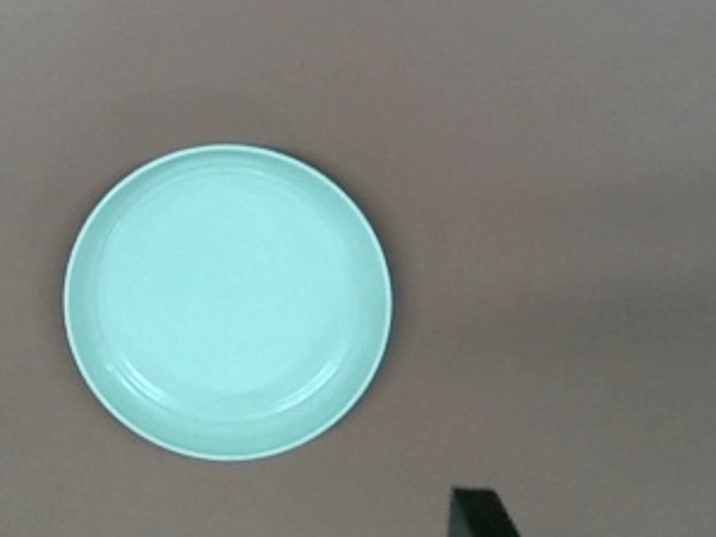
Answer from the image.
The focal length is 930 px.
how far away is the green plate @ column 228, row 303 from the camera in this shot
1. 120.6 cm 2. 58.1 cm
2. 58.1 cm
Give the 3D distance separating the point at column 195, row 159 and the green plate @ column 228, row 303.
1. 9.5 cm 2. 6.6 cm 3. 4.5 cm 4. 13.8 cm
1. 9.5 cm
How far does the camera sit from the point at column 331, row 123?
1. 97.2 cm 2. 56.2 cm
2. 56.2 cm
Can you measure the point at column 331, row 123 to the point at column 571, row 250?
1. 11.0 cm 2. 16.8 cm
2. 16.8 cm
